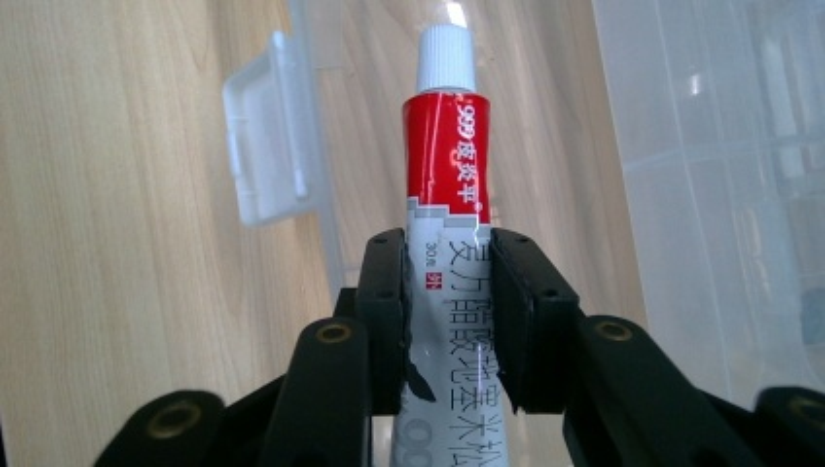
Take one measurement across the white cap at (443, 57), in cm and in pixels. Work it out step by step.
Real size ≈ 1.4 cm
Endpoints: (420, 58), (472, 56)
Size in the image = √((472 − 420)² + (58 − 56)²) = 52 px
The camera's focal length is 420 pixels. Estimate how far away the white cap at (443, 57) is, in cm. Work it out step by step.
Depth = focal length × real size / size in the image = 420 × 1.4 / 52 = 11.3 cm
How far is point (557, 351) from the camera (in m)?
0.07
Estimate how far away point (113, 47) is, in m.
0.24
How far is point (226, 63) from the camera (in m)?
0.25
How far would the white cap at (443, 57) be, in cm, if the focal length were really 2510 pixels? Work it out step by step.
Depth = focal length × real size / size in the image = 2510 × 1.4 / 52 = 67.6 cm
